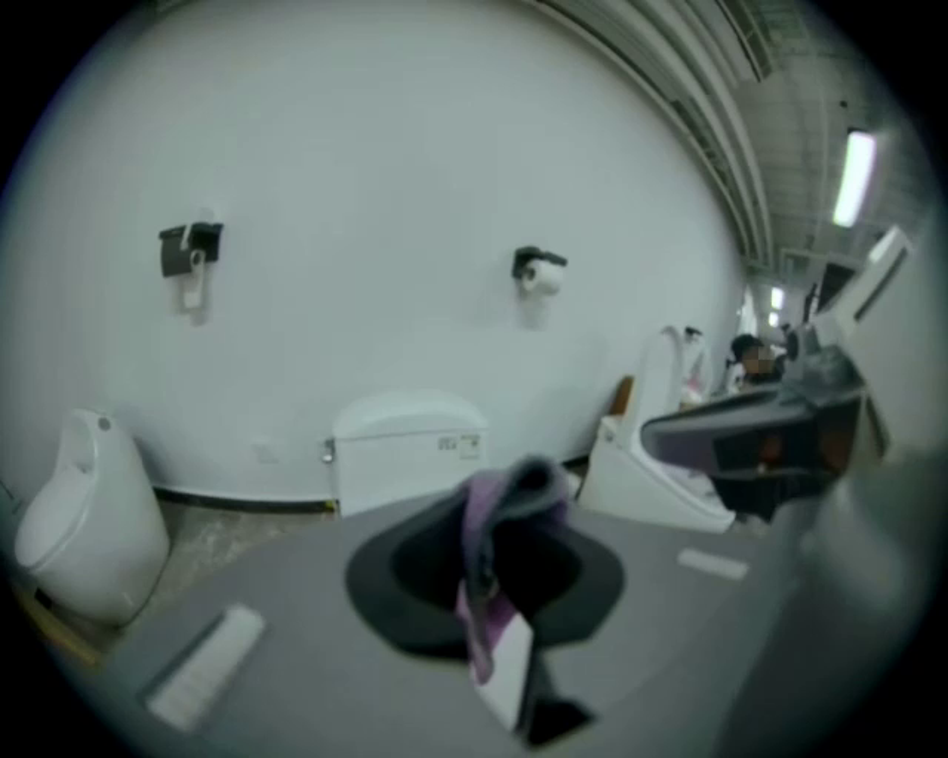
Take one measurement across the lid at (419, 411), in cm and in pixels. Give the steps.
Actual size: about 32.8 cm
Opposite edges: (338, 418), (474, 407)
Size in pixels = sqrt((474 - 338)^2 + (418 - 407)^2) = 136 px
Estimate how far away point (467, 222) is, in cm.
61.2
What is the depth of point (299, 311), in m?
0.530
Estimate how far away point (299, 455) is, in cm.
66.5
